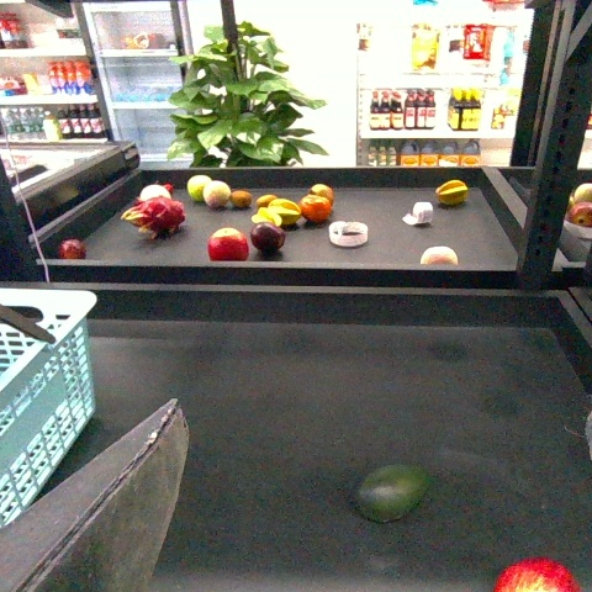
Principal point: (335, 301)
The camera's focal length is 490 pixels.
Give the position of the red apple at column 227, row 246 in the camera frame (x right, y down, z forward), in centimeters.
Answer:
(-24.3, -12.5, 110.3)
